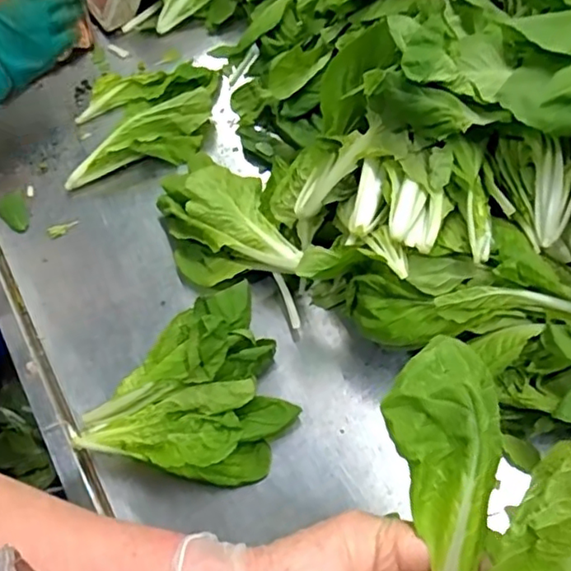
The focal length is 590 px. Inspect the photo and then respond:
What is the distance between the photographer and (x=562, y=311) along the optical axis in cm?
43.1

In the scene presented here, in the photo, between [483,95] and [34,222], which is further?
[34,222]

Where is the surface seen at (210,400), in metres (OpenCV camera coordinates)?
(-0.066, 0.100, 0.519)

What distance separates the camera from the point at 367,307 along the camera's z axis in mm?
477

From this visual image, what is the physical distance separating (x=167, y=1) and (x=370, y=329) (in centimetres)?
55.7

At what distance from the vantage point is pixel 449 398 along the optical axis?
299 mm

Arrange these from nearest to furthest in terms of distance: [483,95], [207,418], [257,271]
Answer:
[483,95], [207,418], [257,271]

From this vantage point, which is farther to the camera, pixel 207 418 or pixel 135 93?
pixel 135 93

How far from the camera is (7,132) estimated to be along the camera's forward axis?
2.531 feet

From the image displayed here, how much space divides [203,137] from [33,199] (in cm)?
21.9

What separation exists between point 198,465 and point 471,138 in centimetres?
33.9

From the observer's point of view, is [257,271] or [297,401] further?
[257,271]

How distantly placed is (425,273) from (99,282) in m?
0.36

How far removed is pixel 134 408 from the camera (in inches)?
20.81

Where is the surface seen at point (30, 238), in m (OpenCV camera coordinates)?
(-0.295, -0.054, 0.688)

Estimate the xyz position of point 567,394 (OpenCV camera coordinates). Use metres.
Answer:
(0.205, 0.079, 0.432)

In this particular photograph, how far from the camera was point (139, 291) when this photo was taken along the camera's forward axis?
620 mm

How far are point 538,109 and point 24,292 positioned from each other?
1.735ft

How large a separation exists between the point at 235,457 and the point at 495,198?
30.1 cm

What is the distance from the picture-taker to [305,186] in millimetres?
540

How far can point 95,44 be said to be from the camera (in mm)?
814

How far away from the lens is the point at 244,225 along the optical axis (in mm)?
571

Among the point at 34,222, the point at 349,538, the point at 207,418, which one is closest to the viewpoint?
the point at 349,538
